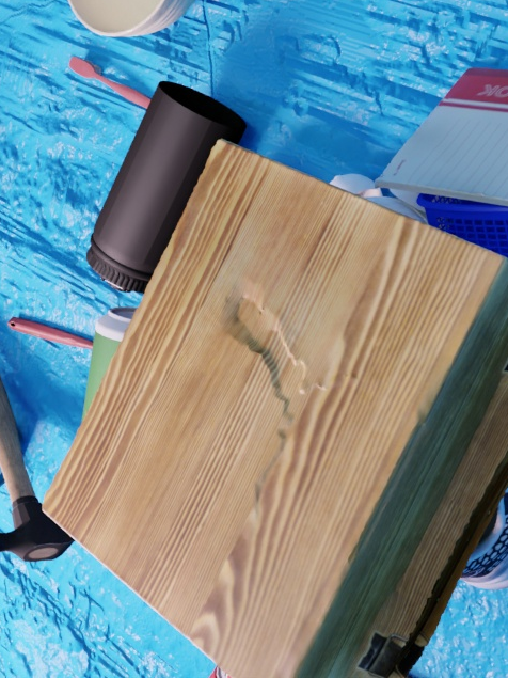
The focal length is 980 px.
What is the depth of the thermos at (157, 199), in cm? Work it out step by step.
Opposite edges: (208, 95), (113, 285)
Actual span across the line of sight ≈ 19.4 cm
Apparent span = sqrt((208 - 113)^2 + (285 - 95)^2) = 212 px
Distance from the camera = focal length * actual span / apparent span = 980 * 19.4 / 212 = 89.7 cm
